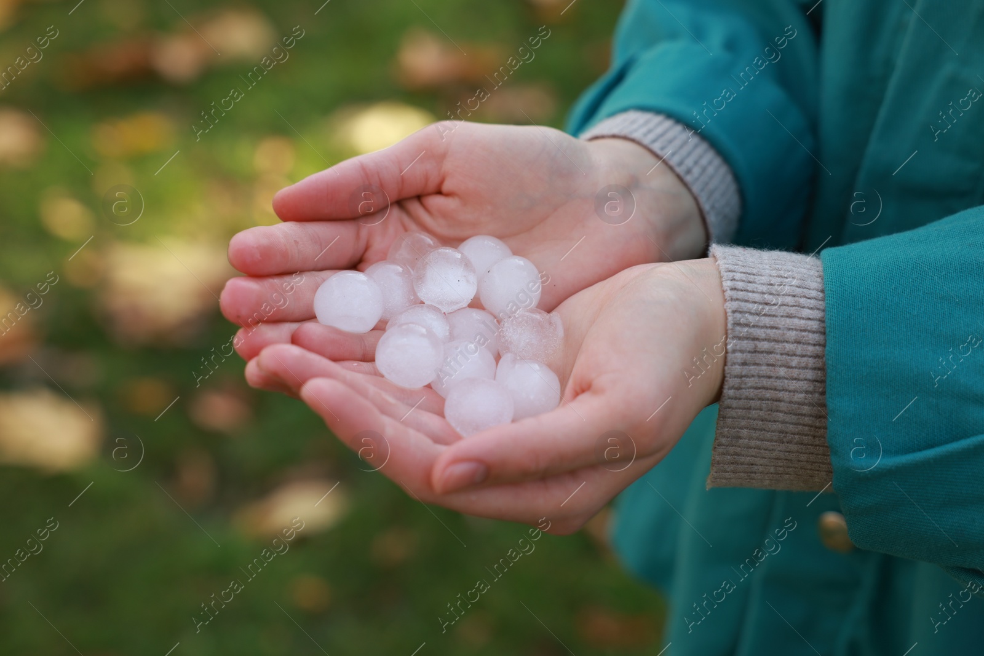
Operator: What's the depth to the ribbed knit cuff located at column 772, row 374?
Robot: The ribbed knit cuff located at column 772, row 374 sits about 0.313 m away.
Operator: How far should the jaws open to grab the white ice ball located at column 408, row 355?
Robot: I'd estimate 0.022 m.
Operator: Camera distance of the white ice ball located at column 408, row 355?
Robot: Approximately 0.353 m.
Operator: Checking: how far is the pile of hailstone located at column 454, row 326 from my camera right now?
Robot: That's 0.394 m.
